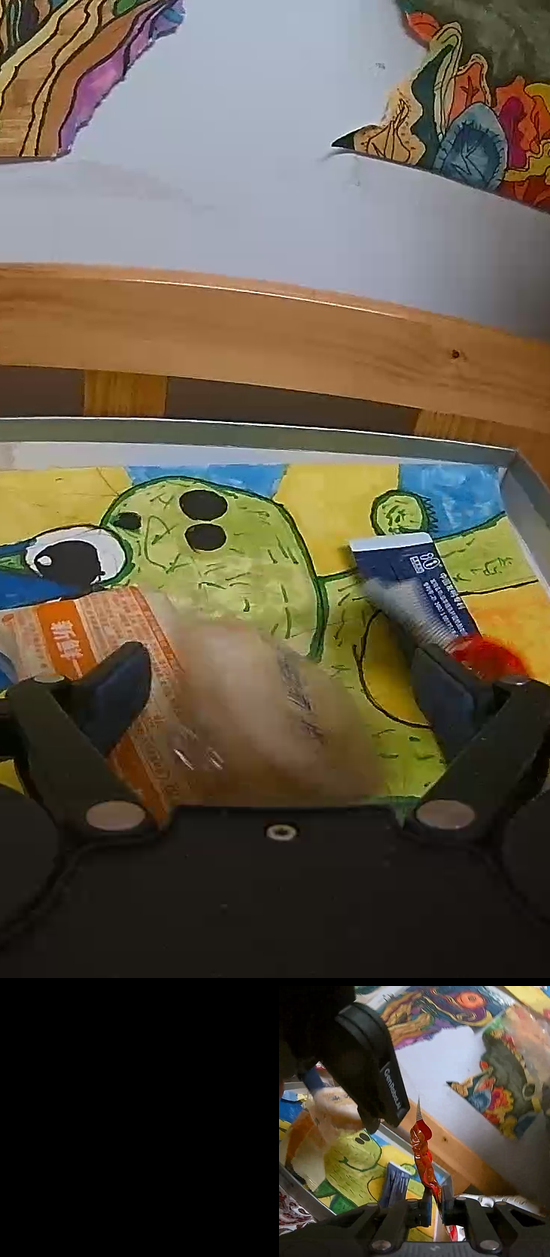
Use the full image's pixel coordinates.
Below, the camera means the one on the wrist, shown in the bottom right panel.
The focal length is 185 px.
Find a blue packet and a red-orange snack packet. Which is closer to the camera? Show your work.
Blue packet: pixel (395, 1186), depth ≈ 25.4 cm
Red-orange snack packet: pixel (423, 1153), depth ≈ 14.8 cm
Compare the depths: 14.8 < 25.4
Closer to the camera: red-orange snack packet
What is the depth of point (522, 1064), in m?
0.413
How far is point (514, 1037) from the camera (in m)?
0.398
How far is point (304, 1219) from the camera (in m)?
0.130
